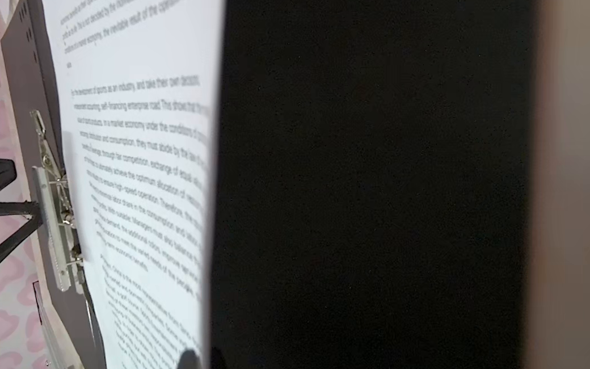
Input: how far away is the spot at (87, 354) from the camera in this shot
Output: 12in.
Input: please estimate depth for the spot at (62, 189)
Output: 8in.
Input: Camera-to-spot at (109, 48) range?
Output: 5in.
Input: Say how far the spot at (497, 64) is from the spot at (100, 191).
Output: 7in.
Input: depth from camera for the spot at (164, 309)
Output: 6in.
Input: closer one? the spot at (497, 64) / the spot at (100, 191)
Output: The spot at (497, 64).
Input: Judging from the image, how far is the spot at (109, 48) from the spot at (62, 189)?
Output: 5in.
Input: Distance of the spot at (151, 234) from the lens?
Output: 5in.
